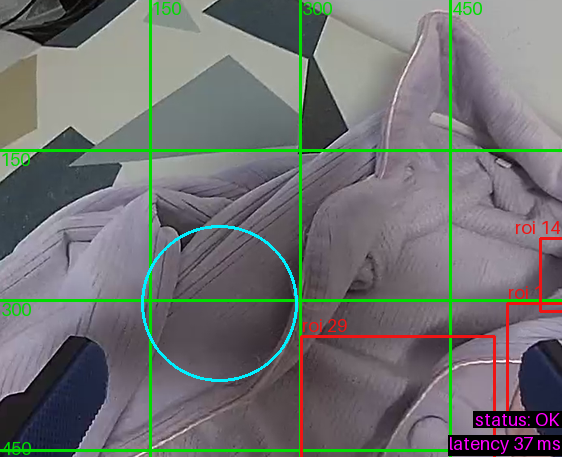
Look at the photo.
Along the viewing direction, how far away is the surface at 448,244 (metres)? 0.304m
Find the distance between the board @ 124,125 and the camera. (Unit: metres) 0.324m
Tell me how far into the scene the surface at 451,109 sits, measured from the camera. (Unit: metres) 0.316m
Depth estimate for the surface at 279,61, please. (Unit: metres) 0.374m
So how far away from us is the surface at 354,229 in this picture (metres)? 0.240m
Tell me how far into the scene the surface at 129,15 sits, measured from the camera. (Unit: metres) 0.378m
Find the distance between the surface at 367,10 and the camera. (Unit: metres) 0.393m
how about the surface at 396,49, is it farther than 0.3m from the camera yes
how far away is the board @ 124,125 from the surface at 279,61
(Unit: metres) 0.131m
